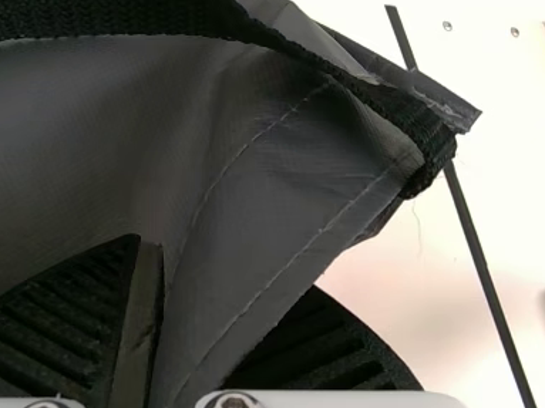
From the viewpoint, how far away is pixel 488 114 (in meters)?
0.655

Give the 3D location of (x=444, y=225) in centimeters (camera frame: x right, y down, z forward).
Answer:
(16.4, 2.0, 55.4)

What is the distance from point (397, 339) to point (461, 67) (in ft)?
1.107

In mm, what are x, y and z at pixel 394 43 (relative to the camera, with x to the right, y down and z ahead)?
(127, -169, 598)

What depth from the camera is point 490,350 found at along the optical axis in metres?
0.538

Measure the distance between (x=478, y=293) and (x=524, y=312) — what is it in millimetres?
67

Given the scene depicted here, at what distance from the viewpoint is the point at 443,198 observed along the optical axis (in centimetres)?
56.4

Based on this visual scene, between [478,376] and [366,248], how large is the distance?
0.524ft

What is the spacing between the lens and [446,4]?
0.654 m

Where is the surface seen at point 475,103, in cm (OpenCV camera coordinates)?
(22.6, -11.3, 64.8)

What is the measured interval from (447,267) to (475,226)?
70 millimetres

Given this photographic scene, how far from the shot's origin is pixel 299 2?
0.535 m

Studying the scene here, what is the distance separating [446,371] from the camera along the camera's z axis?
1.634ft

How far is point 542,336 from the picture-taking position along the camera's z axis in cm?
59.0

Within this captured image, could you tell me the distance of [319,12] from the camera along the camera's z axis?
546 mm

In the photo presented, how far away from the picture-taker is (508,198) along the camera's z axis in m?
0.627
